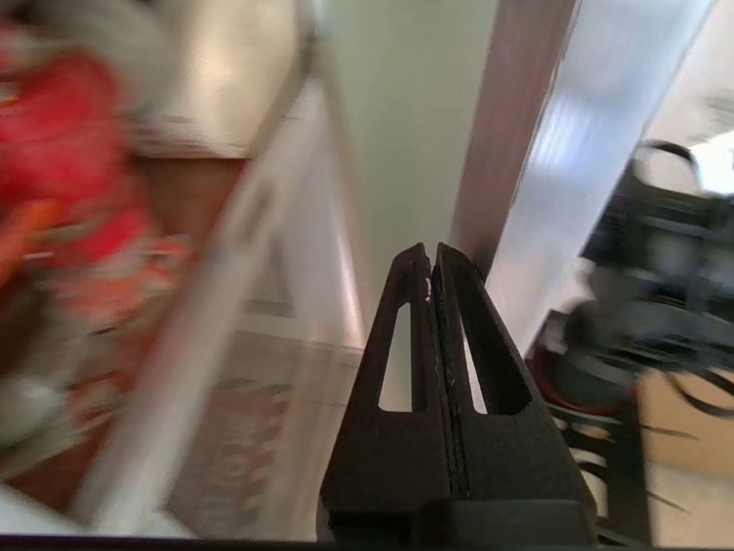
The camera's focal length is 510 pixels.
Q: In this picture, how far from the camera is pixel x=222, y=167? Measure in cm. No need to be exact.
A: ~53 centimetres
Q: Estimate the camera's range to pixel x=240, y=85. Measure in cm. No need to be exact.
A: ~54 centimetres
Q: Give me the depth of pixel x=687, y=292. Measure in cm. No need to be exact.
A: ~42 centimetres
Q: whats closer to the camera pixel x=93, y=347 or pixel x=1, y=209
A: Pixel x=1, y=209
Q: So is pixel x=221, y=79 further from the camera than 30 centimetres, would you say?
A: Yep
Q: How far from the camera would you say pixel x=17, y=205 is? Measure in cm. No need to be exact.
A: ~32 centimetres
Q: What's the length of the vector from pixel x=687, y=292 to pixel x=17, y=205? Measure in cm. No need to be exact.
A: ~50 centimetres
